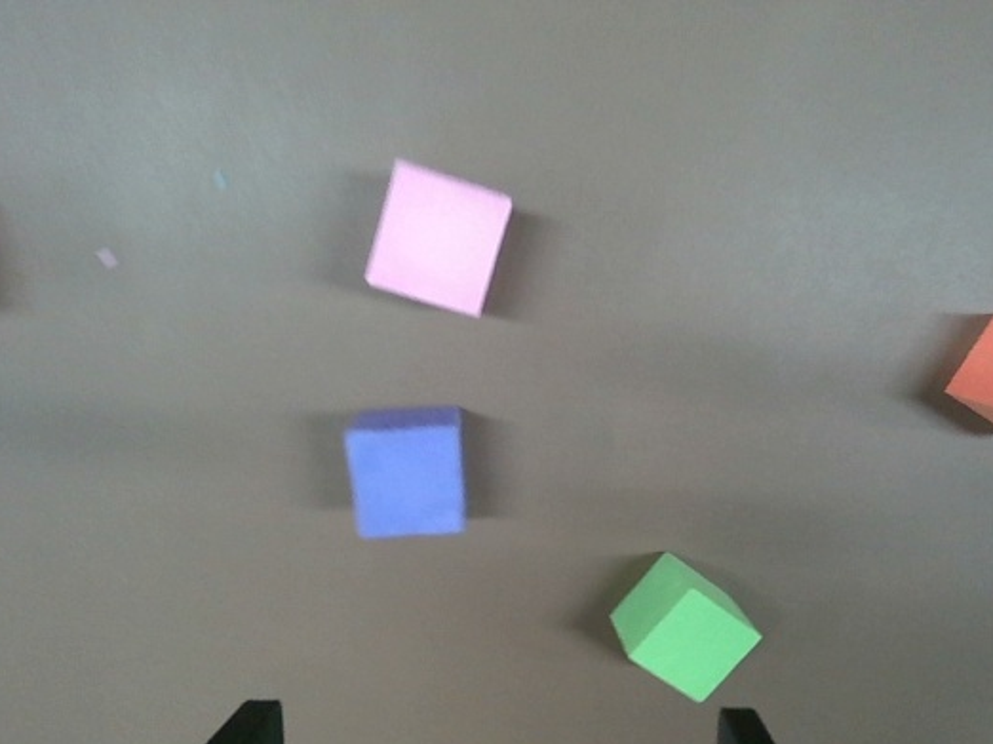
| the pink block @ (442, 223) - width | 6 centimetres |
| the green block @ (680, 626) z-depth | 45 centimetres |
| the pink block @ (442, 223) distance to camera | 38 centimetres |
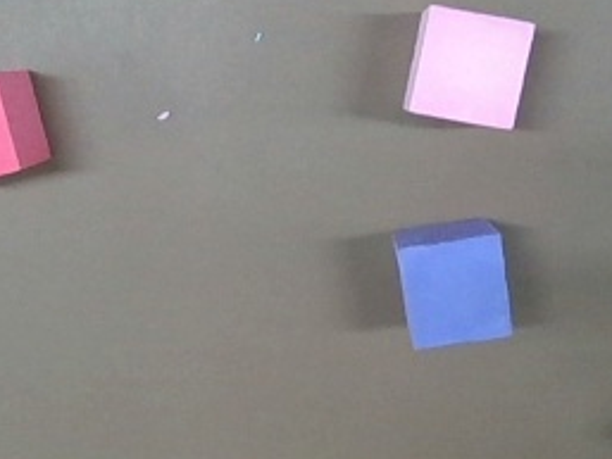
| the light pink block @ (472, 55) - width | 6 centimetres |
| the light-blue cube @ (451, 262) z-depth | 53 centimetres |
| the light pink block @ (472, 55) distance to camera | 52 centimetres |
